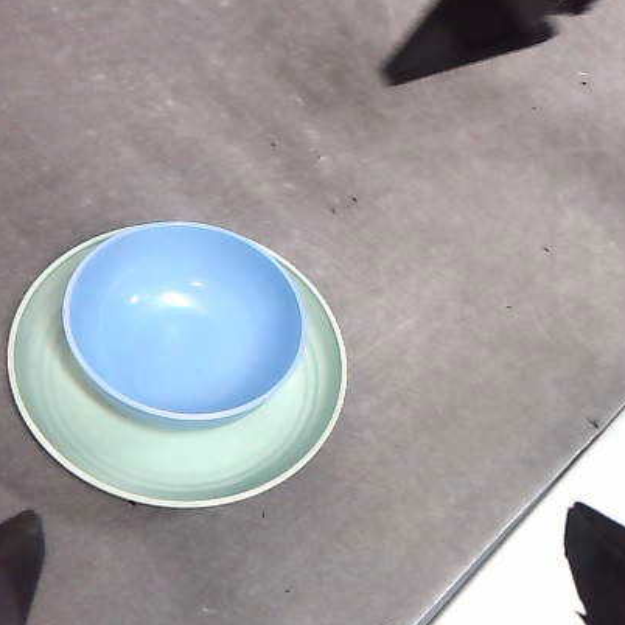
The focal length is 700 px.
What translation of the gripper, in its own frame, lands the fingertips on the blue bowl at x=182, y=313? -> left by 81 millimeters, then down by 62 millimeters, then forward by 332 millimeters
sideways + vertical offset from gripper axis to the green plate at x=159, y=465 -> left by 85 millimeters, then down by 127 millimeters
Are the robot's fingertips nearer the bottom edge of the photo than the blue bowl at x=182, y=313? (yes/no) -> yes
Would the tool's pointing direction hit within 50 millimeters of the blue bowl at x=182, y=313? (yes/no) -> no
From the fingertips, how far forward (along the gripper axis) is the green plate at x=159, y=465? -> 249 millimeters
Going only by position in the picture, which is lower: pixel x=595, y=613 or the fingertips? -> pixel x=595, y=613
